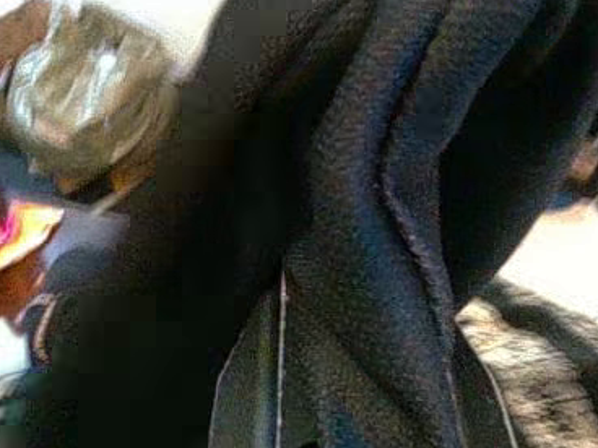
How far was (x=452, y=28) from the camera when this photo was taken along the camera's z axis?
0.07 metres

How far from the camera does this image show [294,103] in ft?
0.25

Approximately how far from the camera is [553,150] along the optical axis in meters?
0.08

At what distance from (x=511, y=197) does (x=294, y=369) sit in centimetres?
3.7

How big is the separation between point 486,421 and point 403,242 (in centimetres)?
2.0

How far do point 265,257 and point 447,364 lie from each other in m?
0.03

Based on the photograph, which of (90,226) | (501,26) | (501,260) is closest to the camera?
(501,26)

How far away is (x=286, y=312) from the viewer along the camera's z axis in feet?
0.26

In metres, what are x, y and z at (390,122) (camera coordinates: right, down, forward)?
(0.010, -0.011, 0.070)

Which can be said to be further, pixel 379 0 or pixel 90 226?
pixel 90 226

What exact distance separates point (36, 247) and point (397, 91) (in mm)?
678

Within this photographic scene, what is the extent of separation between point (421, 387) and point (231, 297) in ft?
0.13

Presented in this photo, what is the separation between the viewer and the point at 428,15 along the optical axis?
0.07 meters

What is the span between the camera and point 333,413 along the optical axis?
71 mm

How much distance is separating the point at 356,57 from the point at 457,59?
1.1 centimetres

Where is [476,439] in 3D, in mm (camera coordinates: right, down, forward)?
(18, 22, 68)

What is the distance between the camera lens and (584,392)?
14.60 inches

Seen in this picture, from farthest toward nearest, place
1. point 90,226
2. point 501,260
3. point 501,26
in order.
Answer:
point 90,226 > point 501,260 > point 501,26

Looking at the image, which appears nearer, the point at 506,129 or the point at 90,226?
the point at 506,129

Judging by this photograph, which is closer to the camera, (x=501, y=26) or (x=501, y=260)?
(x=501, y=26)

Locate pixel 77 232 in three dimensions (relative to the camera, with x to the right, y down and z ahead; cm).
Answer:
(-23.7, 0.8, 69.8)

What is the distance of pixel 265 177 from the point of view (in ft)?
0.28

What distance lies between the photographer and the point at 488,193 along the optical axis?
8.8 cm
